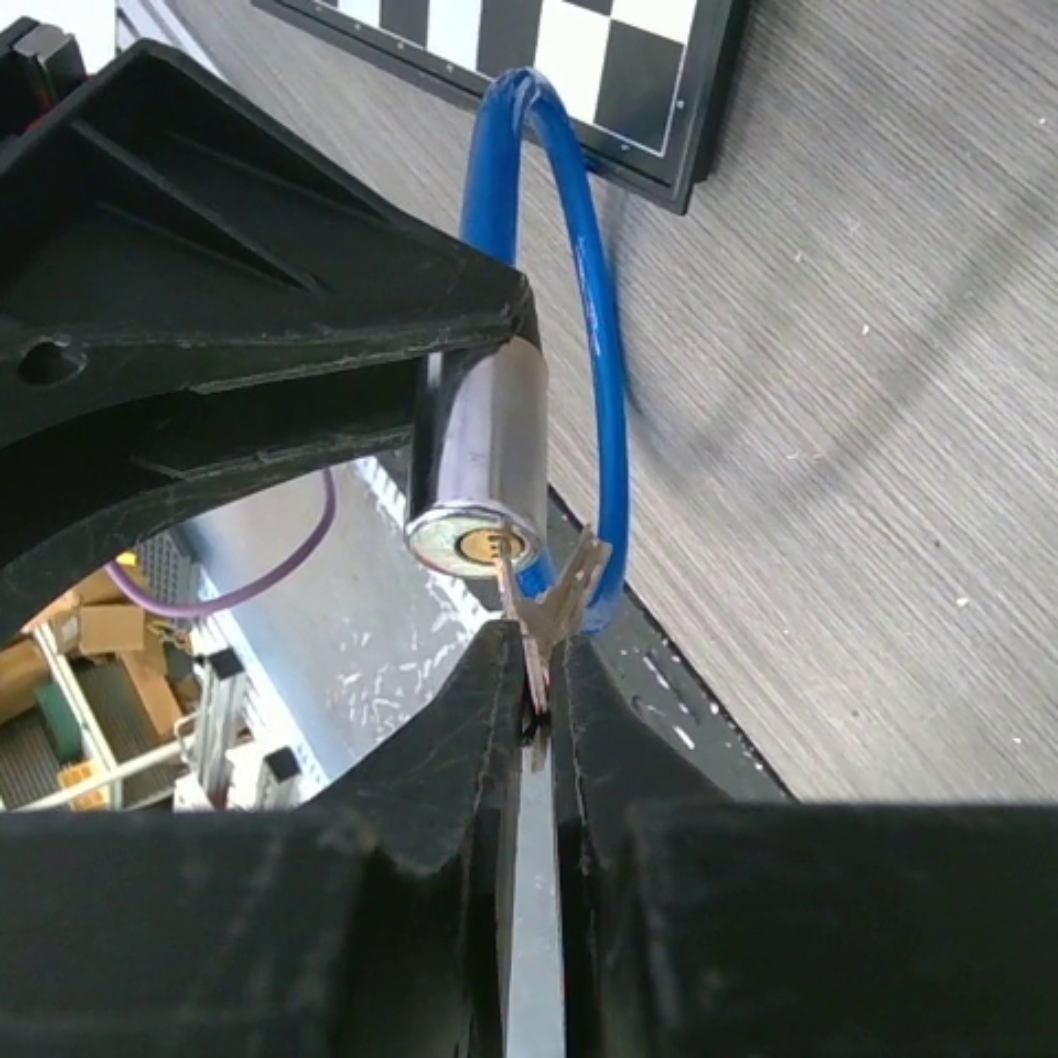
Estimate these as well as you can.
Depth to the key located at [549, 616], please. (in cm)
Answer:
14.5 centimeters.
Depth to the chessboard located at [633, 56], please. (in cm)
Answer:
32.2 centimeters.
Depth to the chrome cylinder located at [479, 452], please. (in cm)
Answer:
16.2 centimeters.
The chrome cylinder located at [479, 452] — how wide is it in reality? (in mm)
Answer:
It's about 23 millimeters across.
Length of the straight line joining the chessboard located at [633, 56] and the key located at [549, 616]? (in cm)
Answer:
My estimate is 25.0 centimeters.
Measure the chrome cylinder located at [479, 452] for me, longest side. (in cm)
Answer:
Looks like 4.1 centimeters.
